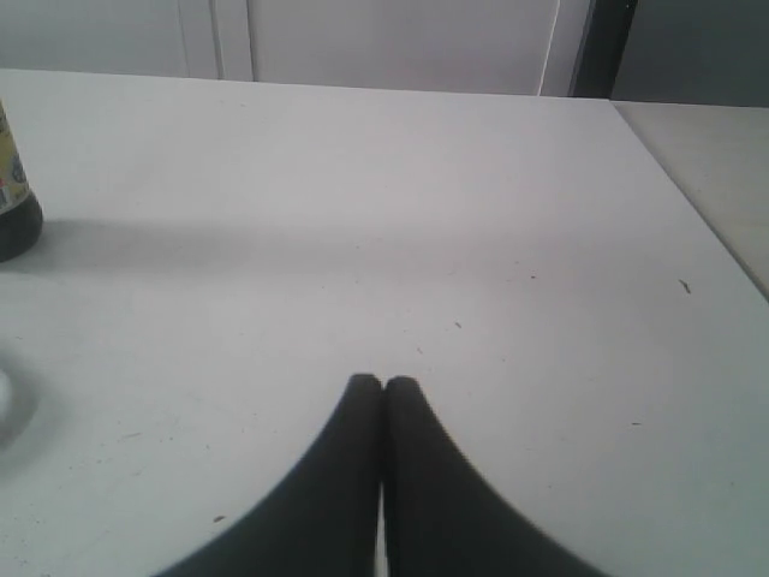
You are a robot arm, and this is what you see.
Compared with the jaws, is the bottle on the left or the right?
left
Along the direction of approach, how far does the bottle lie ahead of the tips? Measure in metres.
0.274
